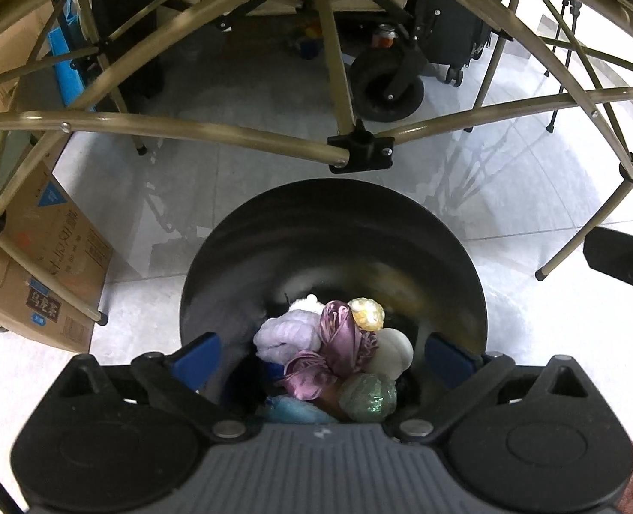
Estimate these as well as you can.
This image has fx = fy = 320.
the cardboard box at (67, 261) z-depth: 40.3 cm
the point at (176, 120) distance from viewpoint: 17.7 cm
